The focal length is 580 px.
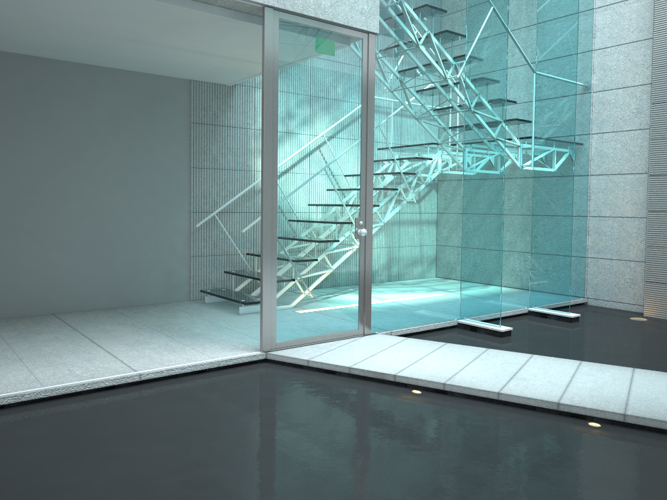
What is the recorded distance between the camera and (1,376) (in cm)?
292

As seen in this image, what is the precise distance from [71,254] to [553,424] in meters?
3.79

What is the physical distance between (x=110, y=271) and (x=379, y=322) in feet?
7.71

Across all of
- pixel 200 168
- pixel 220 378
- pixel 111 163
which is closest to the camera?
pixel 220 378

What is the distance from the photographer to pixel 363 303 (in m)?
3.94

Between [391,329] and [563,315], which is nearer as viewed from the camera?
[391,329]

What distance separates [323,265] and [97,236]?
7.07 feet

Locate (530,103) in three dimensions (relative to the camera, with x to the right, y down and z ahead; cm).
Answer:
(171, -110, 502)

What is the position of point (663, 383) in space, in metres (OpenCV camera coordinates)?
(1.68, 0.78, 2.93)

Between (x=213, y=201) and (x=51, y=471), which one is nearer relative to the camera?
(x=51, y=471)

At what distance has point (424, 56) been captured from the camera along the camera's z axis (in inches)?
165

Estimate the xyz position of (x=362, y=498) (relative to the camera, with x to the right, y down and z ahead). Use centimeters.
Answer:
(9, 87, 186)

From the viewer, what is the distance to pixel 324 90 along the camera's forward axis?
12.0 feet

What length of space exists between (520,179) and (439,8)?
1618 mm

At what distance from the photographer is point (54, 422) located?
8.10ft

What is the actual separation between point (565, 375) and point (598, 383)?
7.1 inches

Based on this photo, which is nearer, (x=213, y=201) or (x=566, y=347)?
(x=566, y=347)

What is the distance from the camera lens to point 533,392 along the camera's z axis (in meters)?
2.76

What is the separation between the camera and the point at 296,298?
3598 millimetres

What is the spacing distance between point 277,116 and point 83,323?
7.09 ft

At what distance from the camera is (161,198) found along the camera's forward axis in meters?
5.08

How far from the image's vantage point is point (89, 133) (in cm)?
469

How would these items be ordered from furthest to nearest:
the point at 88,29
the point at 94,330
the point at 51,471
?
the point at 94,330 > the point at 88,29 > the point at 51,471
